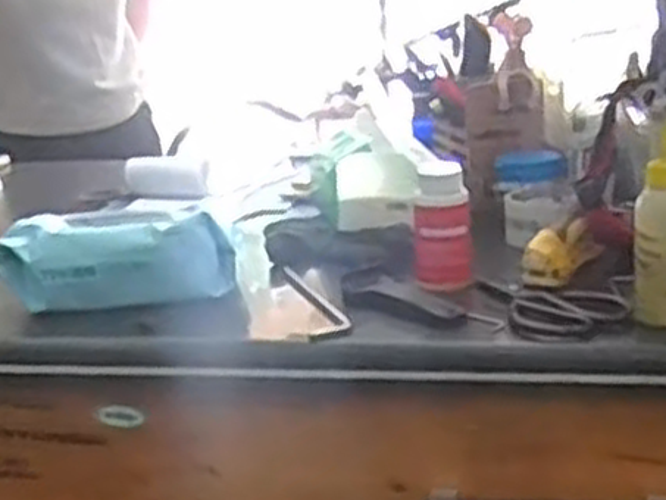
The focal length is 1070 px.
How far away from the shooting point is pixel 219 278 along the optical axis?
89.0 centimetres

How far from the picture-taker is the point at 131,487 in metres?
0.88

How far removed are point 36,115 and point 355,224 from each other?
1292 mm

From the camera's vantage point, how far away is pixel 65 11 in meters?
2.10

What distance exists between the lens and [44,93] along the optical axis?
210.2 centimetres

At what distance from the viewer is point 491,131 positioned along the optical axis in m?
1.11

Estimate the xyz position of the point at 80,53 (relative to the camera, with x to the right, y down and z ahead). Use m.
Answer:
(-0.479, -0.371, 2.115)

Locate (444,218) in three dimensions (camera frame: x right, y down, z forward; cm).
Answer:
(9.0, -2.5, 86.2)

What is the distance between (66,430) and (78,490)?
0.06 meters

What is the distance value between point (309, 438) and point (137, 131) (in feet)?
4.88

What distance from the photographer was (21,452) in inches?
35.37

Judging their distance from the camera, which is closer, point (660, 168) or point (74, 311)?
point (660, 168)

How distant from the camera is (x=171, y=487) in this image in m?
0.87

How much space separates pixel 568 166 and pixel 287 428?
42.2cm

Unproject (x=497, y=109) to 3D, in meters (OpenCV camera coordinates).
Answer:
(0.169, -0.143, 1.104)

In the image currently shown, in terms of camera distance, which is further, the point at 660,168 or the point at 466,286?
the point at 466,286

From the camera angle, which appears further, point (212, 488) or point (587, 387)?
point (212, 488)

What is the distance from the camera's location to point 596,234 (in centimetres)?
95.7

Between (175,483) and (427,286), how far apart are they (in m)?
0.26

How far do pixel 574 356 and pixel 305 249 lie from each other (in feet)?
1.08

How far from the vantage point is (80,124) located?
6.981ft
